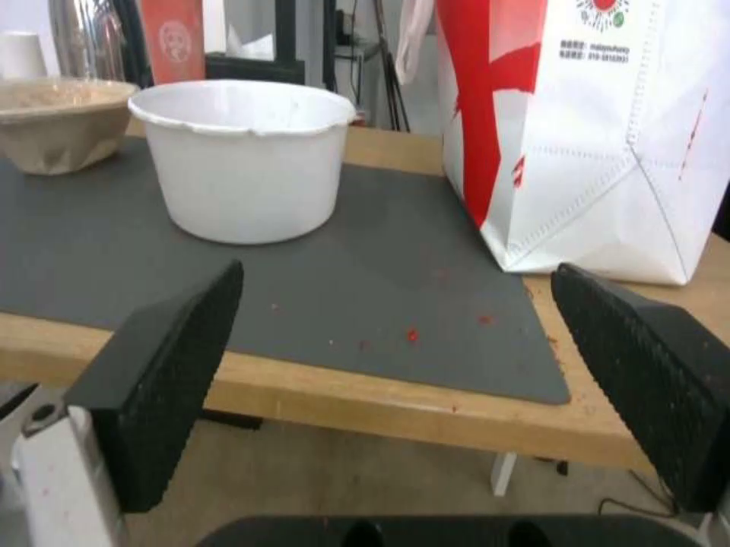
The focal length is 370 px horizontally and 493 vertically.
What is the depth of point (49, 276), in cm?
29.4
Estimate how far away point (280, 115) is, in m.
0.509
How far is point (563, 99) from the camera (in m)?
0.318
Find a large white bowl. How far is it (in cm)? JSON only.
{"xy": [242, 159], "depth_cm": 32.2}
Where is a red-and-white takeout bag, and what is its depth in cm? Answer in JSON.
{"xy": [593, 130], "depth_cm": 32.4}
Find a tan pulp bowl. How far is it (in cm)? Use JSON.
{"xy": [57, 121], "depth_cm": 42.3}
